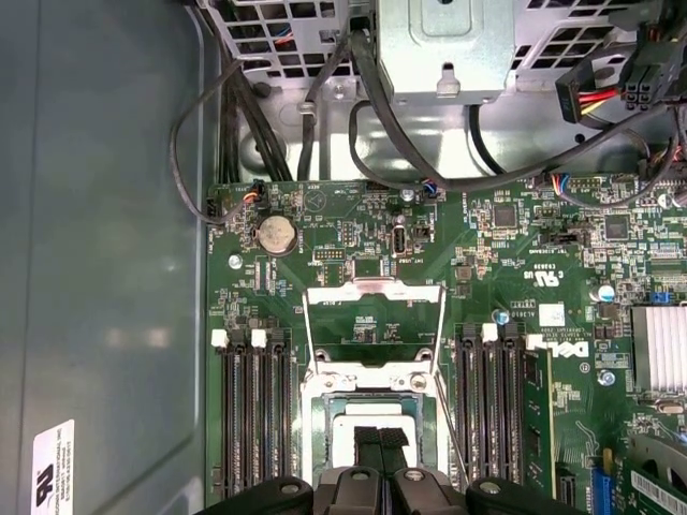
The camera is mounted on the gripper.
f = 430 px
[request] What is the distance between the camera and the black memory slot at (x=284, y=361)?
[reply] 224 mm
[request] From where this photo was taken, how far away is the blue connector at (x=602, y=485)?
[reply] 207 mm
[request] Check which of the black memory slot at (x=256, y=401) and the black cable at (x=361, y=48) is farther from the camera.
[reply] the black memory slot
